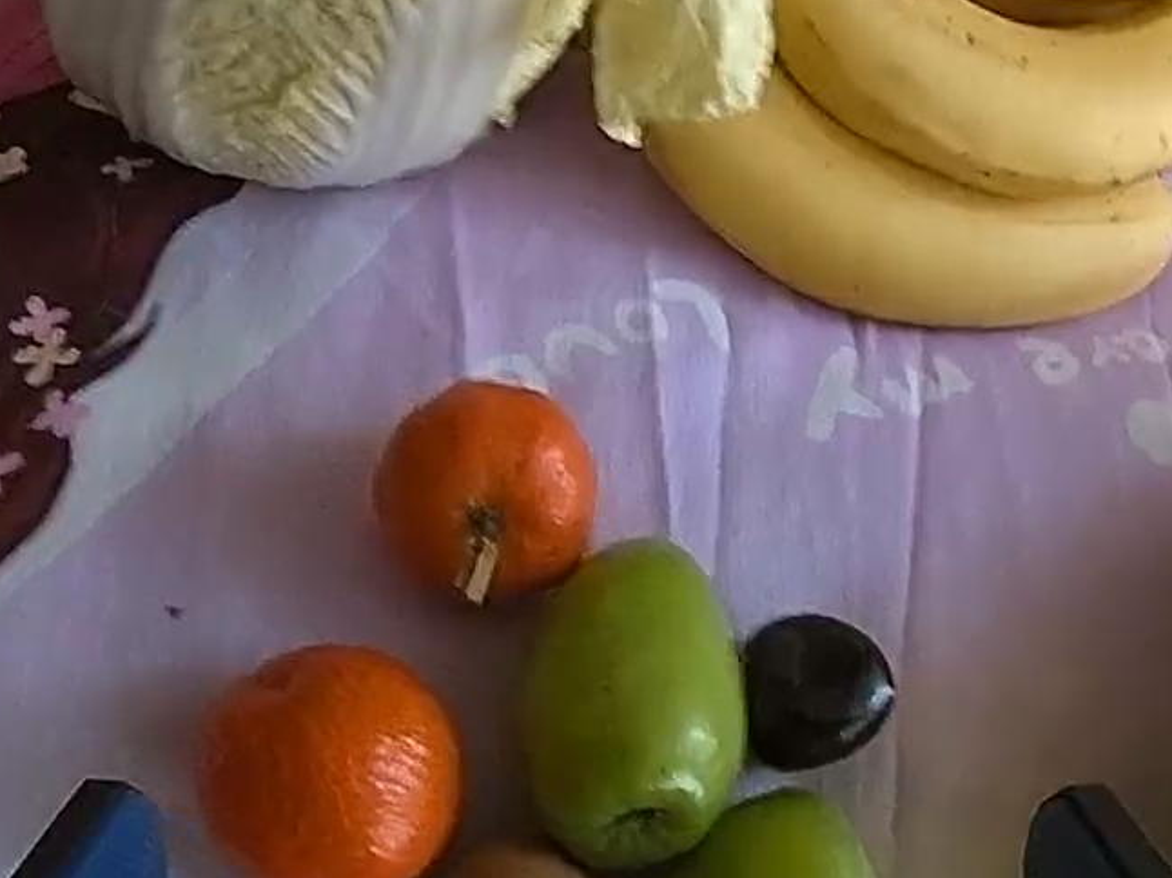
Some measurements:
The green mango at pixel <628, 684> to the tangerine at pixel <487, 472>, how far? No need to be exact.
4 centimetres.
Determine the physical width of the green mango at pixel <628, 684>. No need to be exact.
3 centimetres.
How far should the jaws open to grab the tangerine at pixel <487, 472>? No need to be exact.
4 centimetres.
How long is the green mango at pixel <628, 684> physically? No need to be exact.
5 centimetres.
